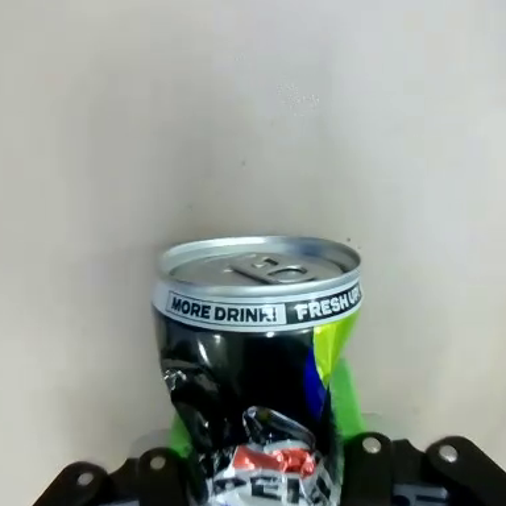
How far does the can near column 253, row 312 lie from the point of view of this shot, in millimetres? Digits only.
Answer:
103
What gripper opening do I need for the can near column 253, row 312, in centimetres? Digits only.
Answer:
4.5
